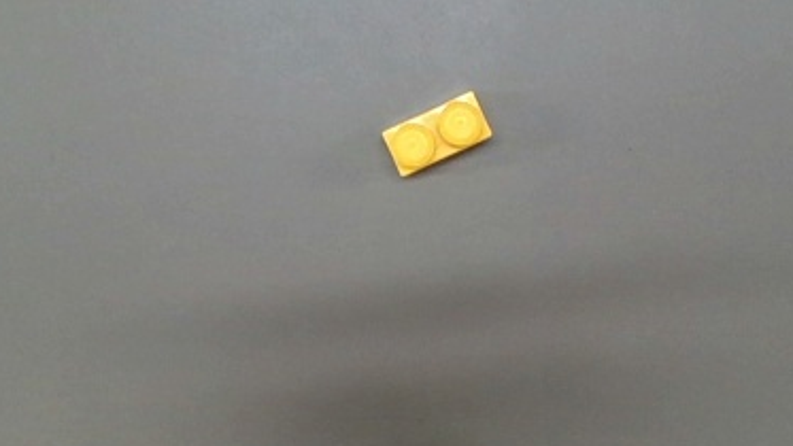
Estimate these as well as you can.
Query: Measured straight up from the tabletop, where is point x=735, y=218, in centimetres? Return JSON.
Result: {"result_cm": 0.0}
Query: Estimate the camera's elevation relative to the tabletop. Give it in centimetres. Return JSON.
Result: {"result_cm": 54.7}
